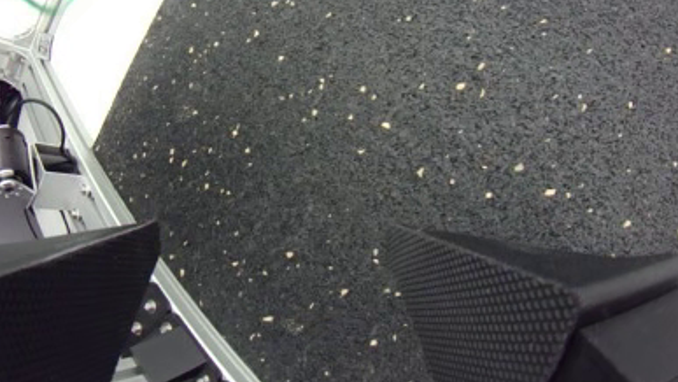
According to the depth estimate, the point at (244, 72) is 333 mm from the camera.
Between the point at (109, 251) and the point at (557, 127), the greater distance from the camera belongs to the point at (557, 127).
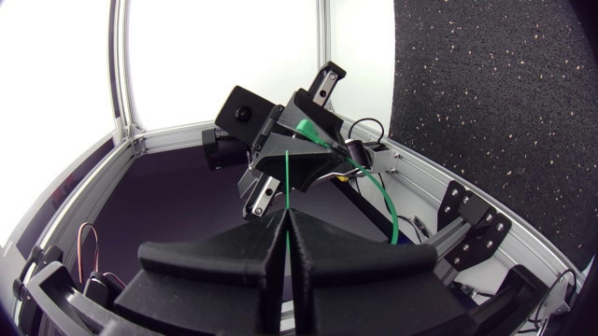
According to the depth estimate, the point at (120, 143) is 541 mm from the camera.
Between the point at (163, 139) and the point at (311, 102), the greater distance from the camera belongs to the point at (163, 139).
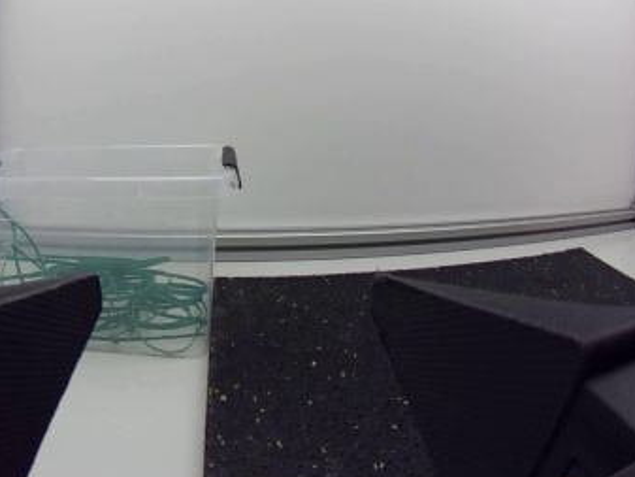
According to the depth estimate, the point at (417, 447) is 276 mm from the camera.
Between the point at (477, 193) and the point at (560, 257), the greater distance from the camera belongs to the point at (477, 193).
